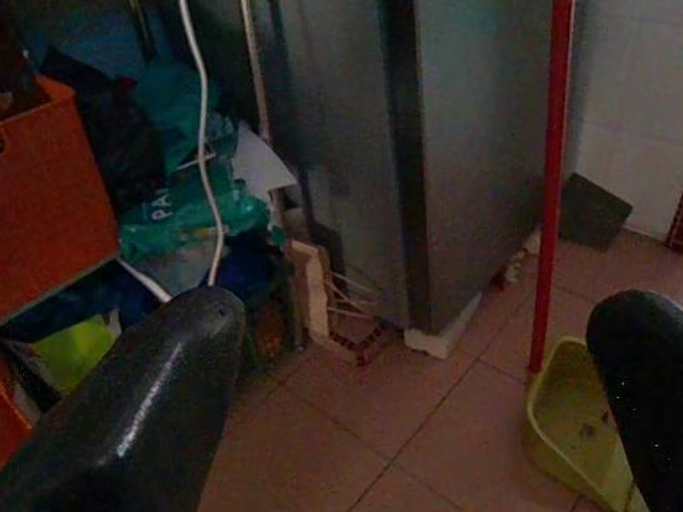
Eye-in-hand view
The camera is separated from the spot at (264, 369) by 109.5 cm.
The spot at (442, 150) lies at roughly 85.7 cm from the camera.
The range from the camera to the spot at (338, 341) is 115.3 cm.
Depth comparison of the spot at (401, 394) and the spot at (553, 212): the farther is the spot at (401, 394).
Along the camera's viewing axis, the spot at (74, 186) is 67.9 cm out.
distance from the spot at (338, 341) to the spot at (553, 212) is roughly 56.5 cm
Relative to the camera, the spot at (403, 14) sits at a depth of 70.5 cm.
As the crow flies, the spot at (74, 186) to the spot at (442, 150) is 51.8 cm.
